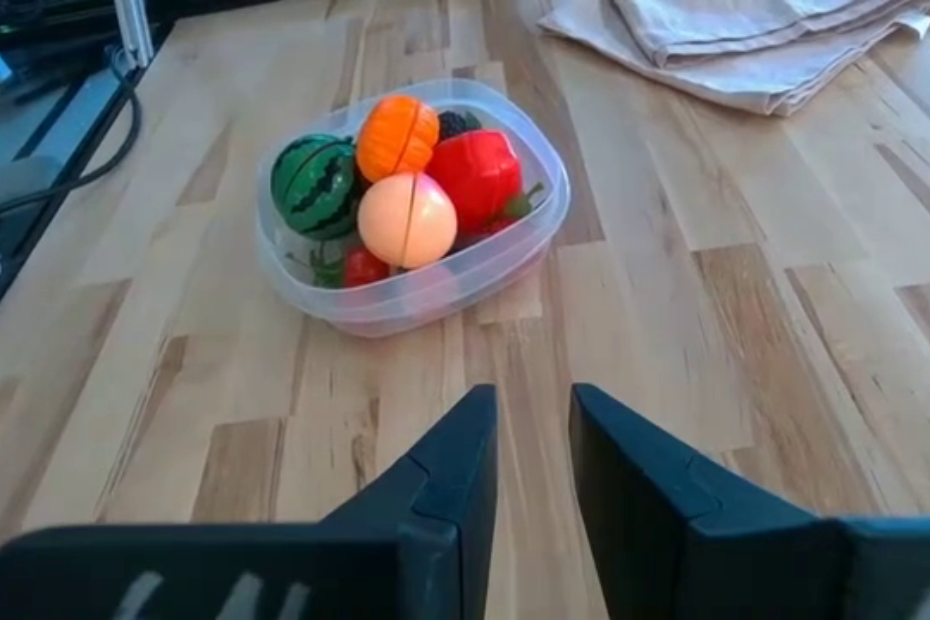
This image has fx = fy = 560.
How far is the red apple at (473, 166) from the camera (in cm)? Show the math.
True span ≈ 4.6 cm
Edges: (456, 137), (500, 213)
Span in the image = sqrt((500 - 456)^2 + (213 - 137)^2) = 88 px
Distance = focal length * true span / span in the image = 560 * 4.6 / 88 = 29.3 cm
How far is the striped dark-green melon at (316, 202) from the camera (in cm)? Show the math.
True span ≈ 5.8 cm
Edges: (316, 135), (316, 240)
Span in the image = 240 - 135 = 105 px
Distance = focal length * true span / span in the image = 560 * 5.8 / 105 = 30.9 cm
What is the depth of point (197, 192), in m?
0.41
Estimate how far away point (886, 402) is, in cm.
24.0
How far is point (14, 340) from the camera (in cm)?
33.6
